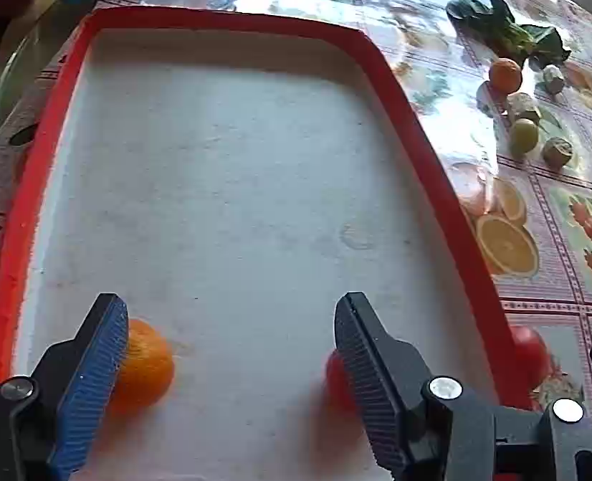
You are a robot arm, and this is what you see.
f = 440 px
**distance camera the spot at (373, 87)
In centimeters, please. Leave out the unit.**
29.3

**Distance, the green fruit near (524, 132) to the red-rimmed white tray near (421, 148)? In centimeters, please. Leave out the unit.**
12.4

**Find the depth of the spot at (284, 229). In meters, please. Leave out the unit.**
0.215

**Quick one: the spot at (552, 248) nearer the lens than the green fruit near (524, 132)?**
Yes.

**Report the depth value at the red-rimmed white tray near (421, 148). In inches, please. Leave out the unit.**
9.6

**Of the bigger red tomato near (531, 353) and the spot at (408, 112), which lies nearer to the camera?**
bigger red tomato near (531, 353)

